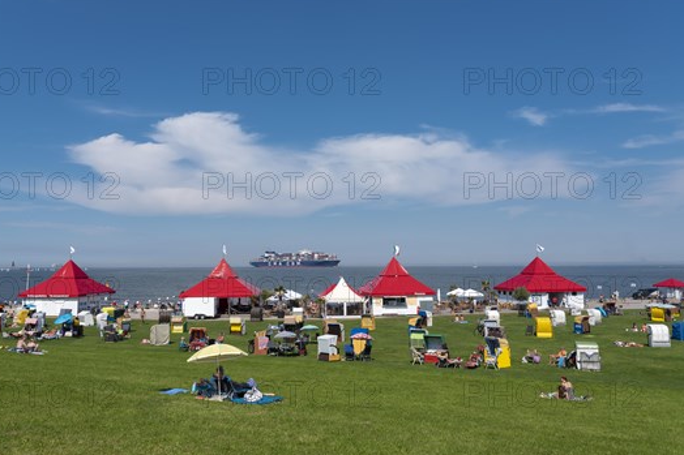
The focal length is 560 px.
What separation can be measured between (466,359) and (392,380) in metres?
6.29

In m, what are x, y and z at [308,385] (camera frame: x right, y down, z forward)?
(-1.06, 5.00, 17.81)

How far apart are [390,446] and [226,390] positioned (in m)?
6.00

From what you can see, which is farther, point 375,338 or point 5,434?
point 375,338

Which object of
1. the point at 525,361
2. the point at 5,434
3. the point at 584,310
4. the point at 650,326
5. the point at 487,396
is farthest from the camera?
the point at 584,310

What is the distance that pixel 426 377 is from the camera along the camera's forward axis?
19.7 meters

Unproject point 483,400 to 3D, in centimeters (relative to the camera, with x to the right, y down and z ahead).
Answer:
(403, 495, 1614)

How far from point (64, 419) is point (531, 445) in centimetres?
1051

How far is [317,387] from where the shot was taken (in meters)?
17.4

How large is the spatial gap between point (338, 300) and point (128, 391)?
32.2 m

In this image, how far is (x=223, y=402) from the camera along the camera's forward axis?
15171 millimetres

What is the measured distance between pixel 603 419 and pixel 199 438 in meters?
9.94

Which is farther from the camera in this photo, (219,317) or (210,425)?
(219,317)

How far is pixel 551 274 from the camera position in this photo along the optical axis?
188 feet

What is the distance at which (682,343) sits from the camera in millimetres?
28630

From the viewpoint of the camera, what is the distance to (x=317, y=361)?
77.5ft

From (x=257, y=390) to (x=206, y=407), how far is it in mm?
1837

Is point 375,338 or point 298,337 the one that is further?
point 375,338

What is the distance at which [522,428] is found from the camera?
13328 millimetres

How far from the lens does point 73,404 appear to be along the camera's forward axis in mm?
14326

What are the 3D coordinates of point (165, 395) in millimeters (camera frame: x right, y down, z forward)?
(-4949, 4716, 15665)

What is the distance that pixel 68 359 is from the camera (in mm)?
22591

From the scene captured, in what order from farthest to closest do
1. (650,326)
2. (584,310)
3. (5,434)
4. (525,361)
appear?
(584,310)
(650,326)
(525,361)
(5,434)
